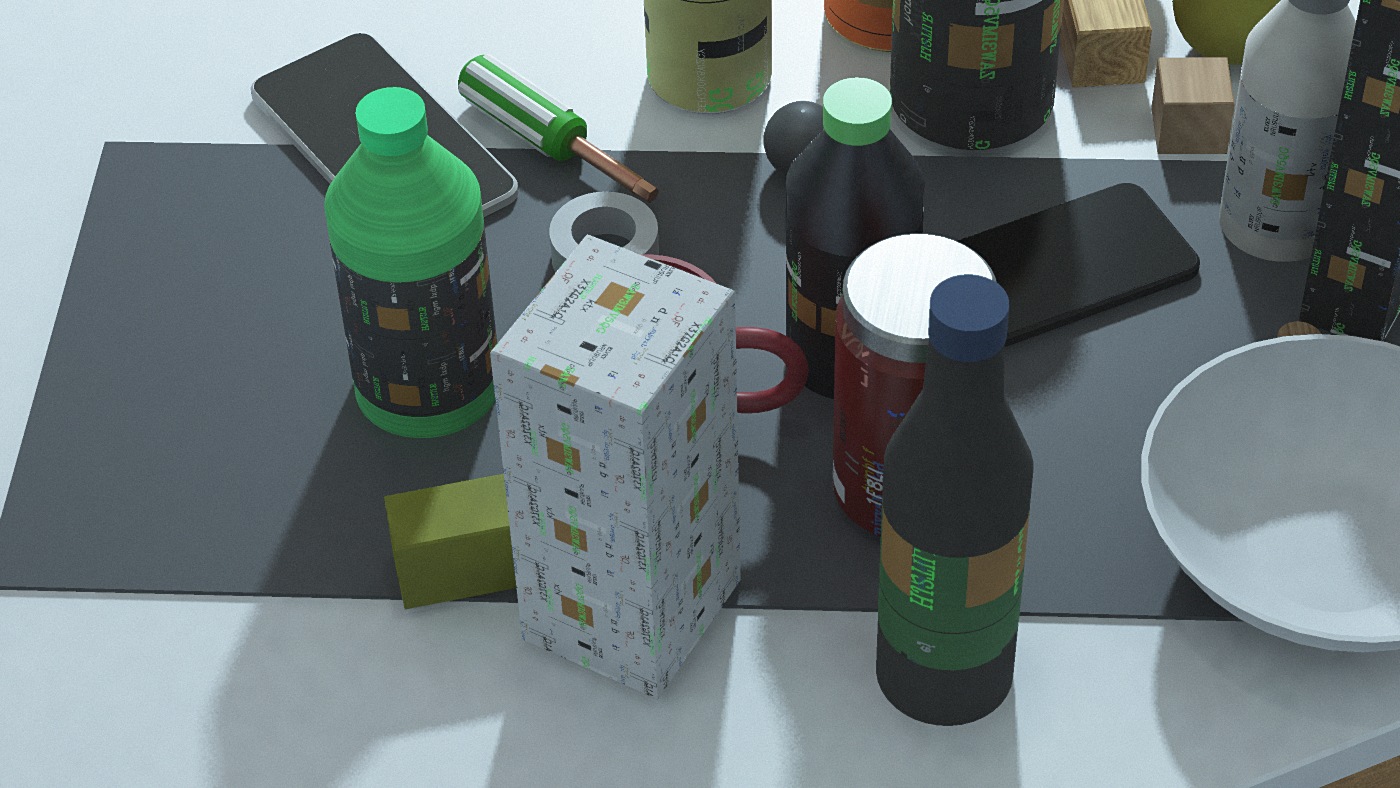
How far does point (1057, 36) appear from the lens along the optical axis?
1440 mm

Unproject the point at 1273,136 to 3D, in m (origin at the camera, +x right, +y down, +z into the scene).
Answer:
(0.271, -0.122, 1.356)

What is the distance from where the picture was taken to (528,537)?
1205mm

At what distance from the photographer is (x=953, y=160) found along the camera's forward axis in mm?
1466

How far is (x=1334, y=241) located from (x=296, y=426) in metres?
0.494

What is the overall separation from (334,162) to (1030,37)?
0.358 m

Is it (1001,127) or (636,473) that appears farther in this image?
(1001,127)

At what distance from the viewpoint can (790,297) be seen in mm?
1333

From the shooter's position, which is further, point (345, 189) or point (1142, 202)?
point (1142, 202)

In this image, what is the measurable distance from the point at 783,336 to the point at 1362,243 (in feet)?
0.901

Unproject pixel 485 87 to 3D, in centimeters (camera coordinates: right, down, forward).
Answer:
(-11.1, -15.8, 147.8)

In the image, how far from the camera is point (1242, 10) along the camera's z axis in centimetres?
146.6

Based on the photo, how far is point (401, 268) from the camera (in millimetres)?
1263

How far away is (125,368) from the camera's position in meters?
1.381

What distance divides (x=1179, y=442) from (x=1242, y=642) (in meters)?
0.096

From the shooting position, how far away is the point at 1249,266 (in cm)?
141.0

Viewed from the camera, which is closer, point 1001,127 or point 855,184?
point 855,184
